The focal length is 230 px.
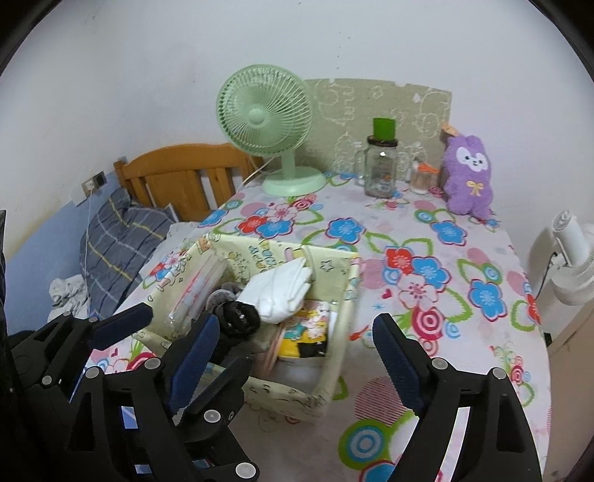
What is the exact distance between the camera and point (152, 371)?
63 millimetres

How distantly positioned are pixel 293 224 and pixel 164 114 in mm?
769

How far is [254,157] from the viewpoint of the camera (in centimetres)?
70.1

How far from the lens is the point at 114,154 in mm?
972

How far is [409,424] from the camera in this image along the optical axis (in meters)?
0.16

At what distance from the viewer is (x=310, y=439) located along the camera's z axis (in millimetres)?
163

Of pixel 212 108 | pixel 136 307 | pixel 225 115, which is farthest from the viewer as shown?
pixel 212 108

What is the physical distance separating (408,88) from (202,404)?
683 millimetres

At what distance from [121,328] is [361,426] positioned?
230mm

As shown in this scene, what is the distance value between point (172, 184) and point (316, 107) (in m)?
0.71

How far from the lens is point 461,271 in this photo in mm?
315

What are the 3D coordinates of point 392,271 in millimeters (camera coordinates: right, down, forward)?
(148, 46, 335)

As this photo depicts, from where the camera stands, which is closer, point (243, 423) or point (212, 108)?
point (243, 423)

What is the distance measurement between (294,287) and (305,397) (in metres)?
0.10

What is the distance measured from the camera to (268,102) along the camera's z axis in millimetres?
393

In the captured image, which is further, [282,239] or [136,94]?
[136,94]

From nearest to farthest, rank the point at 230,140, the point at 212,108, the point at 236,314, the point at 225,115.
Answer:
the point at 236,314, the point at 225,115, the point at 230,140, the point at 212,108

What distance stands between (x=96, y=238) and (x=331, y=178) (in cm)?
108.8

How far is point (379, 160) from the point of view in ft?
1.54

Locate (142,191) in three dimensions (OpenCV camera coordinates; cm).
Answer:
(-83.7, -28.0, 102.9)

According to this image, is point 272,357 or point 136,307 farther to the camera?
point 272,357

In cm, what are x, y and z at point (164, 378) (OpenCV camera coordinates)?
(-4.8, 4.9, 6.2)

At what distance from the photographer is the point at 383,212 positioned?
0.47 metres
